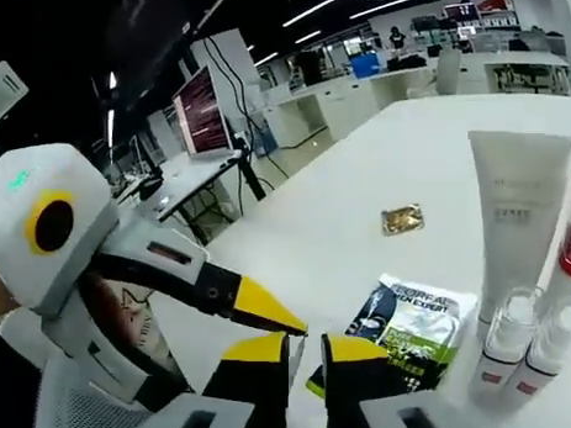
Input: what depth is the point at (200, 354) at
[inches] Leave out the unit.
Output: 12.3
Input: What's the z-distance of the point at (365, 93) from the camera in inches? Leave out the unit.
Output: 93.5
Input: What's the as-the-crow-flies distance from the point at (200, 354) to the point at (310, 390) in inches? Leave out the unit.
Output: 6.9
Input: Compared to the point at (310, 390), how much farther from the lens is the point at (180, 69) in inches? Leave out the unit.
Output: 164.3
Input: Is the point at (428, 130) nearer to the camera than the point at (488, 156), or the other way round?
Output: point at (488, 156)
